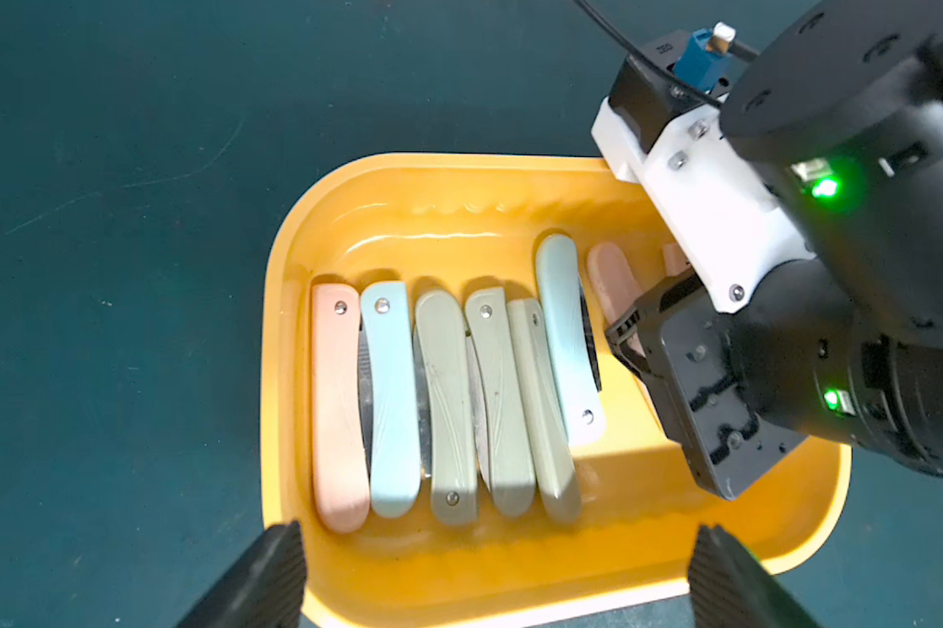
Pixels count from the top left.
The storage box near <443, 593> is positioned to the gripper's left.
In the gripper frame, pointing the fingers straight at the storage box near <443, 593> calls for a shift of 2.2 cm left and 11.6 cm down.
